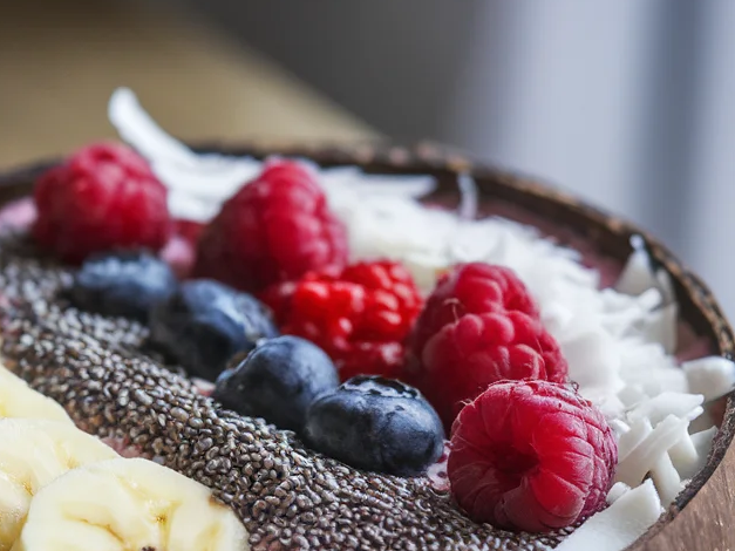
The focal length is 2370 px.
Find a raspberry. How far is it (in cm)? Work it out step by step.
Location: (531, 456)
Edges: (446, 461), (617, 454)
Span in the image = sqrt((617 - 446)^2 + (461 - 454)^2) = 171 px
Physical span: about 2.0 cm
Depth = focal length * physical span / span in the image = 2370 * 2.0 / 171 = 27.7 cm
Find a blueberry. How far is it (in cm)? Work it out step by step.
Location: (375, 426)
Edges: (308, 413), (444, 441)
Span in the image = sqrt((444 - 308)^2 + (441 - 413)^2) = 139 px
Physical span: about 1.7 cm
Depth = focal length * physical span / span in the image = 2370 * 1.7 / 139 = 29.0 cm
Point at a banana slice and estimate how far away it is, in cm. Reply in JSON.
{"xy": [124, 548], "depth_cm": 27.6}
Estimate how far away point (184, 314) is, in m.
0.316
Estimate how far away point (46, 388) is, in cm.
31.0
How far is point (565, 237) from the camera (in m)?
0.344
